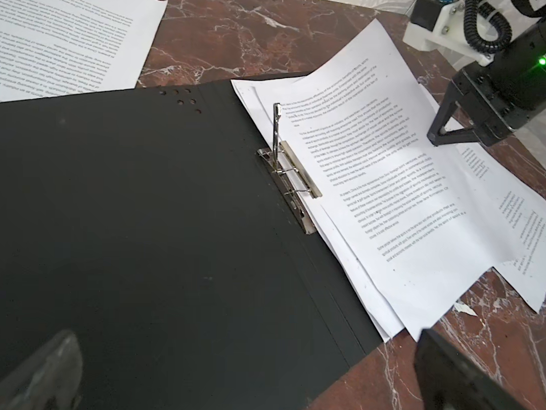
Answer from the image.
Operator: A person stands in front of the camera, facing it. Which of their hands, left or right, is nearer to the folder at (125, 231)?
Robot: right
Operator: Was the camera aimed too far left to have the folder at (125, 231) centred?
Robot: no
